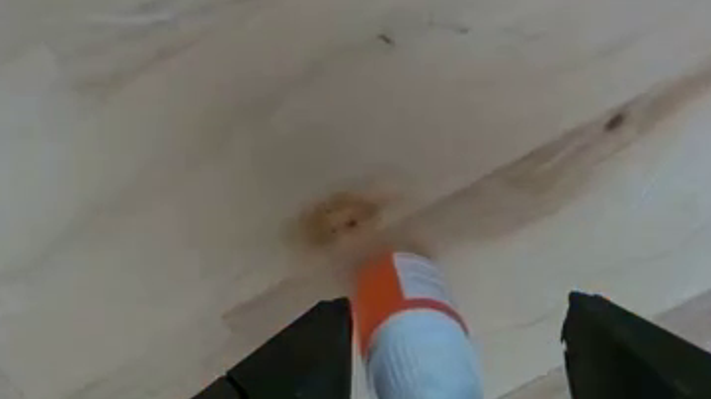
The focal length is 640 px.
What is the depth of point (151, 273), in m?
0.118
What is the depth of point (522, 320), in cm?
13.1
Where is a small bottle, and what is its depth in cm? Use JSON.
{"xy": [415, 370], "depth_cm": 9.3}
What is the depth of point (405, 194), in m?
0.119
